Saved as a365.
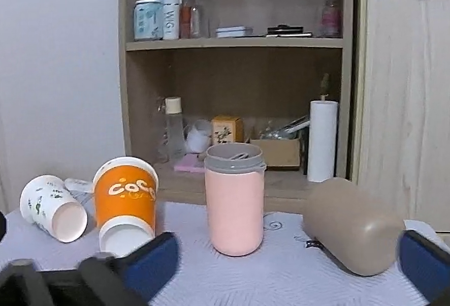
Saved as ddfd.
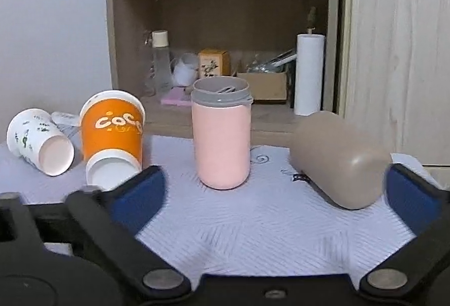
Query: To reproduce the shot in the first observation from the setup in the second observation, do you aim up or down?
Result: up
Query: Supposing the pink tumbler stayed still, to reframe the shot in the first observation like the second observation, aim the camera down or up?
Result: down
